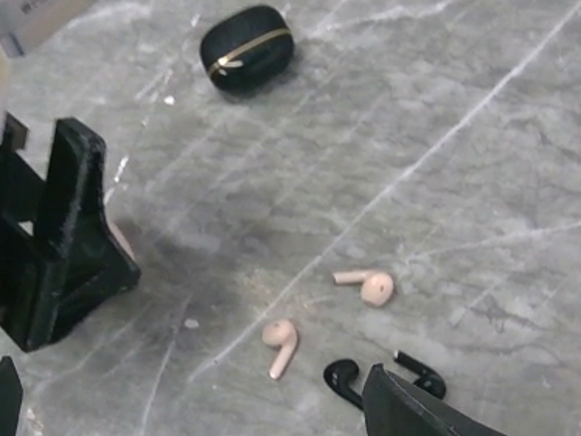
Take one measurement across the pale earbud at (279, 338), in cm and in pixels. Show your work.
Real span ≈ 2.6 cm
Edges: (276, 320), (286, 367)
Span in the image = sqrt((286 - 276)^2 + (367 - 320)^2) = 48 px
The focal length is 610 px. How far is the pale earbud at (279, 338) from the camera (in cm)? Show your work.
Distance = focal length * real span / span in the image = 610 * 2.6 / 48 = 33.0 cm
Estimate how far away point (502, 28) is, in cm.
33.4
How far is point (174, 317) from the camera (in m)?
0.349
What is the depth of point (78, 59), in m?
0.404
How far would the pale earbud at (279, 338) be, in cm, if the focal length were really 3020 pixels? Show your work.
Distance = focal length * real span / span in the image = 3020 * 2.6 / 48 = 163.6 cm
